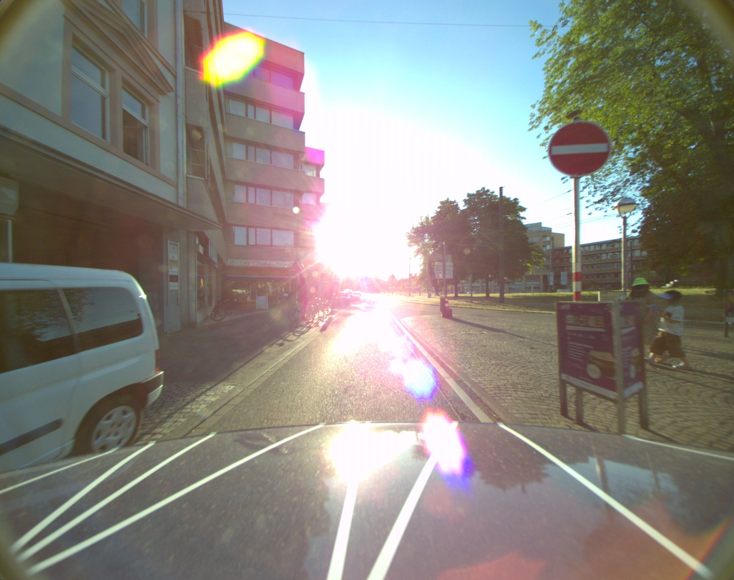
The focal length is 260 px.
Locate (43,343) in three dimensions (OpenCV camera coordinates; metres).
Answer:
(-2.32, 0.36, 1.84)

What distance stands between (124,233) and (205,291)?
14.2ft

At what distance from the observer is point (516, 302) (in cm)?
2483

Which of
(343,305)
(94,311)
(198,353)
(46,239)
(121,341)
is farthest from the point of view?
(343,305)

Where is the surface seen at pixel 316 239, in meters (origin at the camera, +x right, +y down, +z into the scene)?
(-7.22, -7.42, 35.76)

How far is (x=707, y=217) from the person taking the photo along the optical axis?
1388cm

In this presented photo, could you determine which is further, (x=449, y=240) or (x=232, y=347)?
(x=449, y=240)

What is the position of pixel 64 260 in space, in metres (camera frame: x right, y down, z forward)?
(-10.00, -1.05, 8.49)

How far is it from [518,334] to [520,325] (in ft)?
7.74

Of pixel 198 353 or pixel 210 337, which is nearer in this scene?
pixel 198 353

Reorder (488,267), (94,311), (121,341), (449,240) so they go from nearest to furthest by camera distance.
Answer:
(94,311)
(121,341)
(488,267)
(449,240)

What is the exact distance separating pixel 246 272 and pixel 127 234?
1530 cm

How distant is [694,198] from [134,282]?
92.6 feet

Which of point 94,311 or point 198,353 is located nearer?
point 94,311

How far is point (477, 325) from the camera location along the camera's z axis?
35.8ft

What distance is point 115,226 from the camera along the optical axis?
26.0 ft

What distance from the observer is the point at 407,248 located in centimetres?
5256

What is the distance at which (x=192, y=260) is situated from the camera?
9640mm

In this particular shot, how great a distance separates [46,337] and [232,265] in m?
23.2

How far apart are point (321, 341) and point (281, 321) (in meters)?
5.80

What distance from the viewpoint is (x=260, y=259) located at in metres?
23.9

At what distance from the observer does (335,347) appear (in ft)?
25.1

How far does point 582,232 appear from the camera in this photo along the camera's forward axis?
258 centimetres
